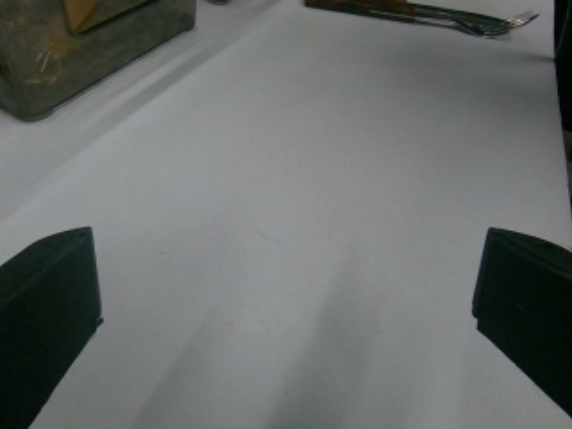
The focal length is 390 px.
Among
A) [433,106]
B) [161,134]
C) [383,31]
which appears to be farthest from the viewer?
[383,31]

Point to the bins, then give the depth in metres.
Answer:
(52,54), 0.172 metres

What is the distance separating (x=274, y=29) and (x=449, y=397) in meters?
0.269

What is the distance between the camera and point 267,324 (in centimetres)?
14.2

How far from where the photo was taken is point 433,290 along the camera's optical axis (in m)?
0.168

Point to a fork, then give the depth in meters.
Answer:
(487,20), 0.373 meters

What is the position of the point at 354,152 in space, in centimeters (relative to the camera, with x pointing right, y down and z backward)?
(3.7, -3.4, -21.8)

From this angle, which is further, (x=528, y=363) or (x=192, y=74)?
(x=192, y=74)

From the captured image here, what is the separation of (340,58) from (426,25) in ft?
0.398

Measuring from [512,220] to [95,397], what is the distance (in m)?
0.203

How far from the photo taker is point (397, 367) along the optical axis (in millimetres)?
142

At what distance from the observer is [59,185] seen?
0.532 ft

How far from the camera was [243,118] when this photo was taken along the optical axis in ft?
0.717

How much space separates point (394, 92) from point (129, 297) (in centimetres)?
21.7

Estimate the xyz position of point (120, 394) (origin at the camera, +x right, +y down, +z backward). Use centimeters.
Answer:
(-5.1, 5.6, -11.6)

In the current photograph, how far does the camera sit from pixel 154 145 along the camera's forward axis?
7.47 inches

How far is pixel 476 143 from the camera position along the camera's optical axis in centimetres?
24.7

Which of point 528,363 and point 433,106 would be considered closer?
point 528,363

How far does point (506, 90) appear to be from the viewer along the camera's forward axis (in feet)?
0.988
